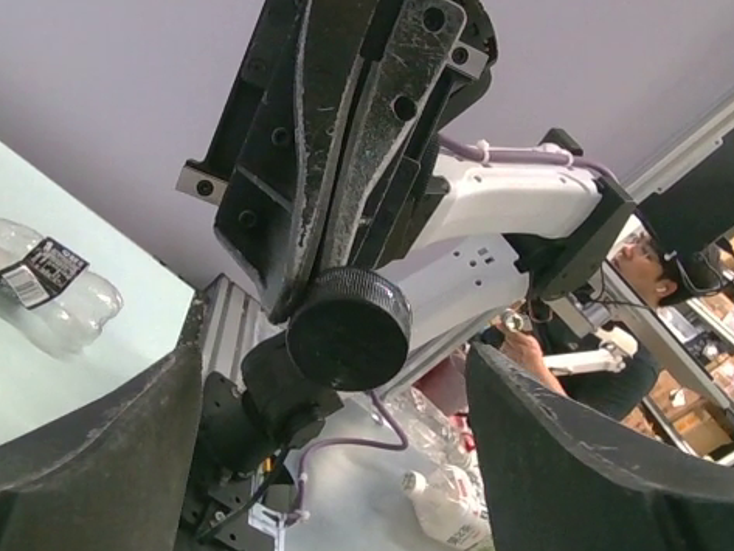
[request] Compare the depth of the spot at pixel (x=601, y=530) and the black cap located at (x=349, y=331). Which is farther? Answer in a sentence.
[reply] Between the spot at pixel (x=601, y=530) and the black cap located at (x=349, y=331), the more distant from the lens is the black cap located at (x=349, y=331).
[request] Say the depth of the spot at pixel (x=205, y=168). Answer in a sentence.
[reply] The depth of the spot at pixel (x=205, y=168) is 20.9 cm.
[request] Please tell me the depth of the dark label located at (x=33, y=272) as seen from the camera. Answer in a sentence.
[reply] The z-distance from the camera to the dark label located at (x=33, y=272) is 47.9 cm.
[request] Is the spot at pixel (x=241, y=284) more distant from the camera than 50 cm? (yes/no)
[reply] Yes
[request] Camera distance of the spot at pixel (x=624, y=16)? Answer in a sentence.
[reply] Measured from the camera, the spot at pixel (x=624, y=16) is 72.5 cm away.
